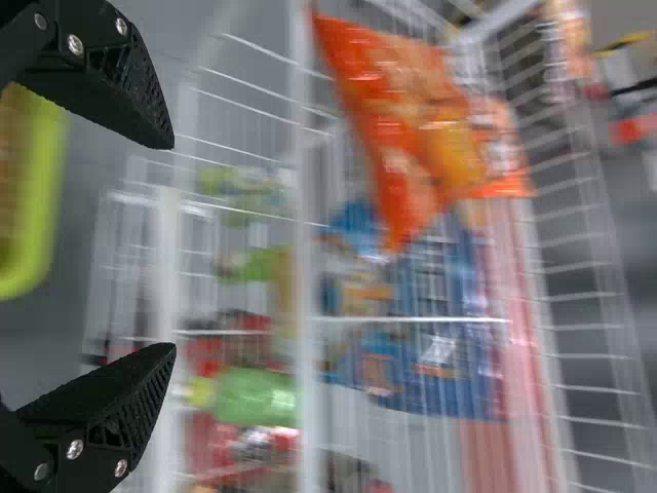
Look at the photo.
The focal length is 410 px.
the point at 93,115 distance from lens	0.14 m
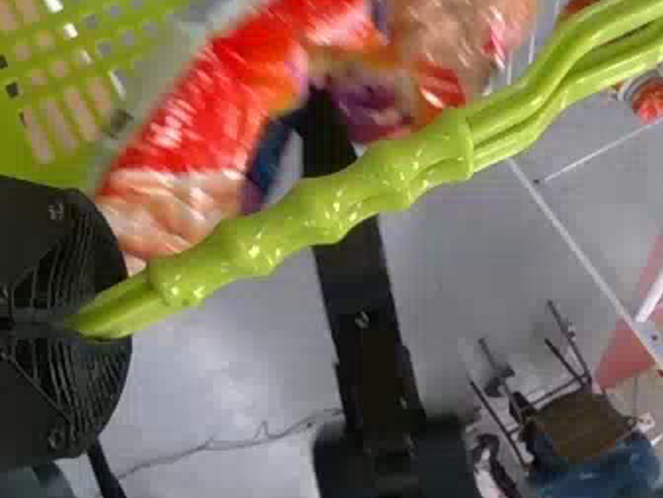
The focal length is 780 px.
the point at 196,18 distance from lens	0.23 m
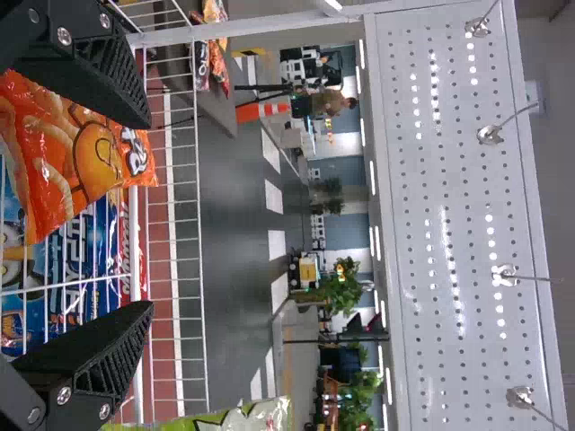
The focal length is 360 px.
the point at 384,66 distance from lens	0.47 m
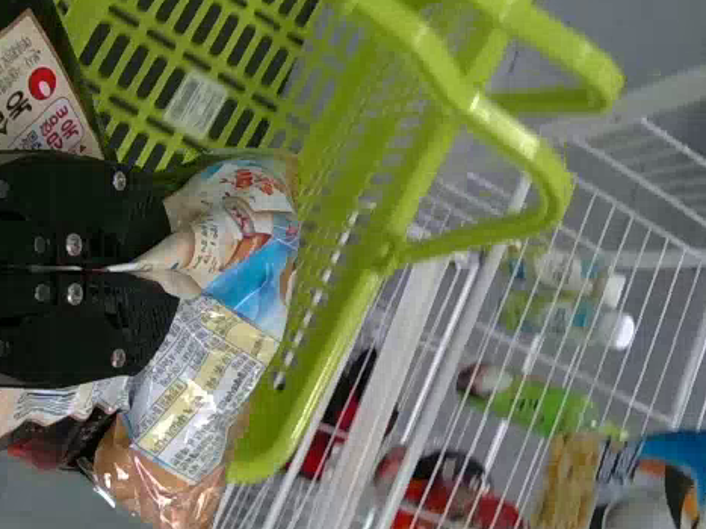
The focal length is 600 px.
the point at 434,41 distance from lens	0.15 m
